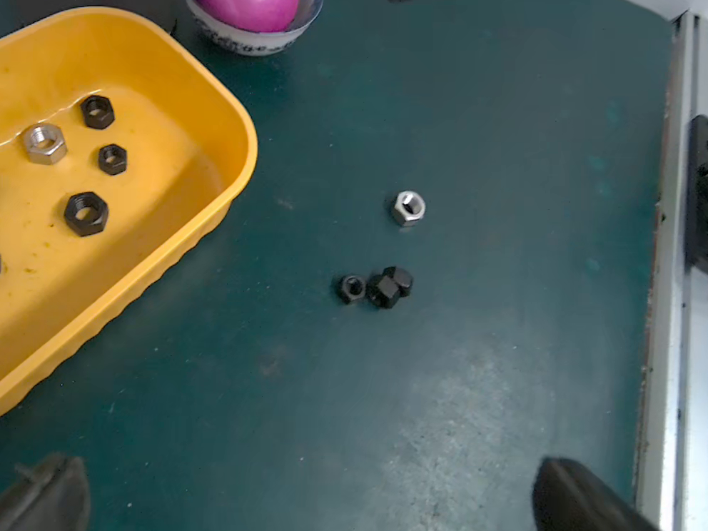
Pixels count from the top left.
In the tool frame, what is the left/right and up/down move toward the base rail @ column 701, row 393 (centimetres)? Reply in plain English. Aligning the claw with the base rail @ column 701, row 393 in the gripper's own frame takes 30.8 cm right and 20.0 cm down.
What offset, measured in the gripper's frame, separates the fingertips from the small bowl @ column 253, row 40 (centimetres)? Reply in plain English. I can touch the small bowl @ column 253, row 40 with my fingertips by moving 4.3 cm left, 3.5 cm up and 31.6 cm forward.
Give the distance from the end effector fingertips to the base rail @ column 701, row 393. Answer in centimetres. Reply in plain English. The base rail @ column 701, row 393 sits 42.5 cm from the gripper's fingertips.
